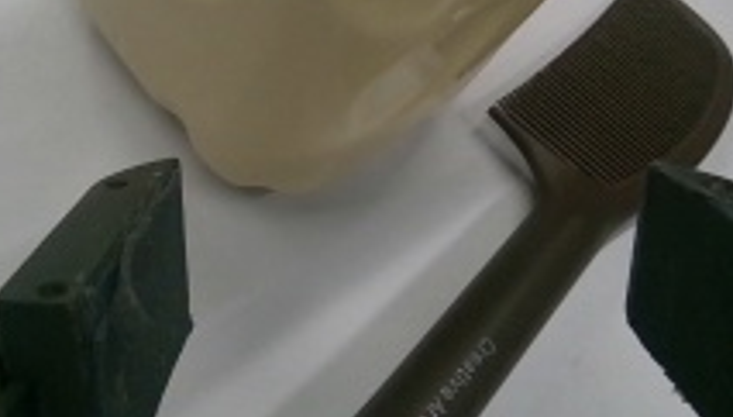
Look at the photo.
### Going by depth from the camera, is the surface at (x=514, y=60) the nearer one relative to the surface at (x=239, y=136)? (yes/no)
no

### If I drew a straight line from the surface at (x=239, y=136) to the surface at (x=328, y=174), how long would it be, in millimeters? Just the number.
22

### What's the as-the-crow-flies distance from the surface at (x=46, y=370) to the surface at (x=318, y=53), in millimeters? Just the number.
67

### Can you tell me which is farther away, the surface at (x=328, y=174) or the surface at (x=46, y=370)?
surface at (x=328, y=174)

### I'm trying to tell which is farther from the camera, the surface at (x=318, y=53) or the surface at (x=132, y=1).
surface at (x=132, y=1)

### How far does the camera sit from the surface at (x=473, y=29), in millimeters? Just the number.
135

